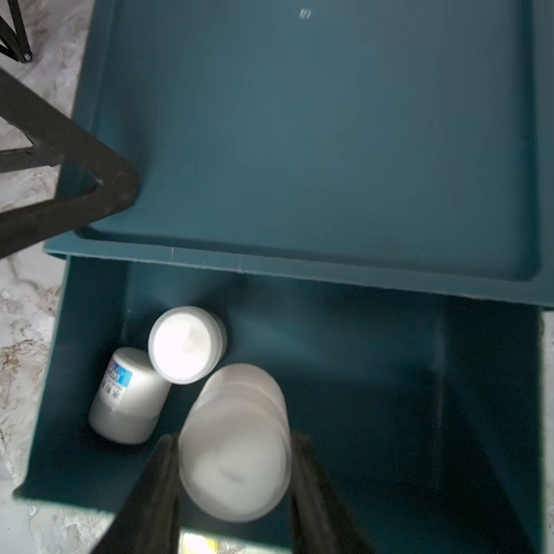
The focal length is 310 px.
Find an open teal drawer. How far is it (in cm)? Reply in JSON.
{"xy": [472, 432], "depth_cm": 13.7}
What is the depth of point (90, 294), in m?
0.147
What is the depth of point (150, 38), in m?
0.131
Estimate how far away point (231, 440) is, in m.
0.086
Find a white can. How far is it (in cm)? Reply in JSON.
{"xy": [236, 416], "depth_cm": 8.7}
